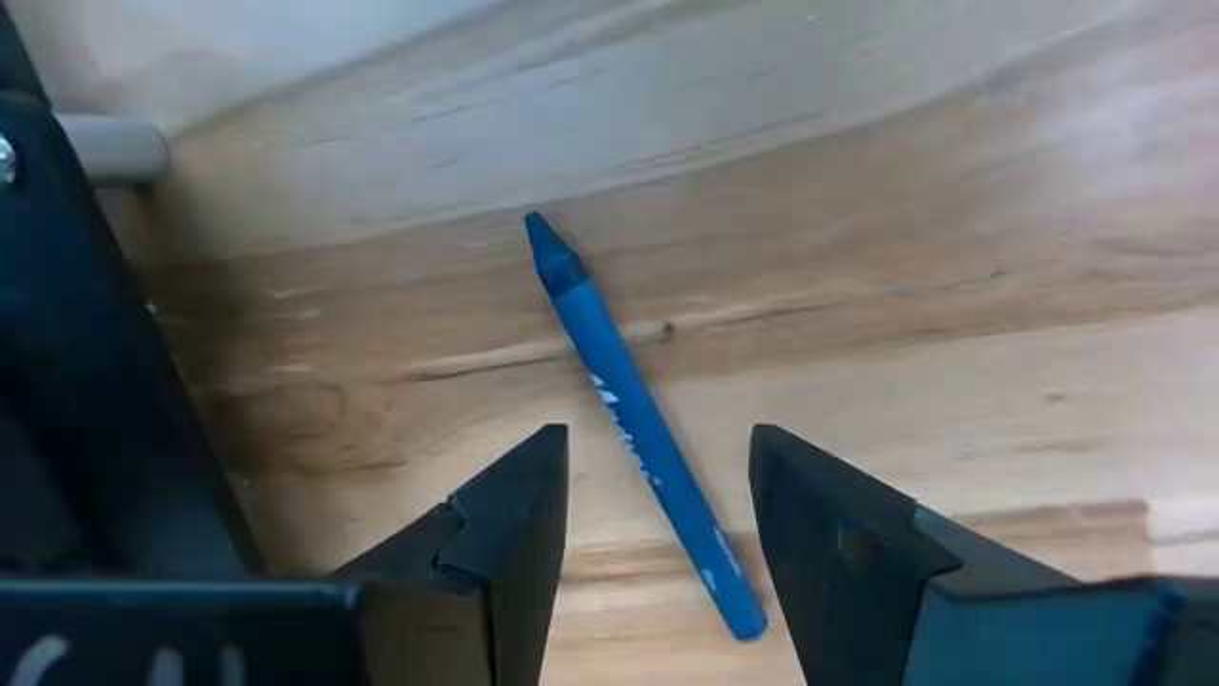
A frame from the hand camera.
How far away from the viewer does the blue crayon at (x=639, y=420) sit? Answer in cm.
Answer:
11.1 cm
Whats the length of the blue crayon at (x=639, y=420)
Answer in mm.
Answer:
92 mm
